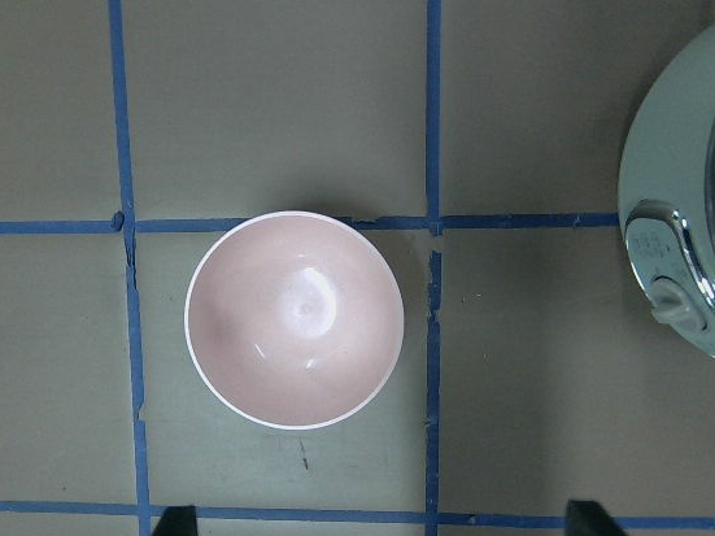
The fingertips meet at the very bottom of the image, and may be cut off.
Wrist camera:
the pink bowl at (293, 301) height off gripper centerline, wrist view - Up 2.7 cm.
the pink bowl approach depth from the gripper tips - 31.0 cm.
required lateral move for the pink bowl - Left.
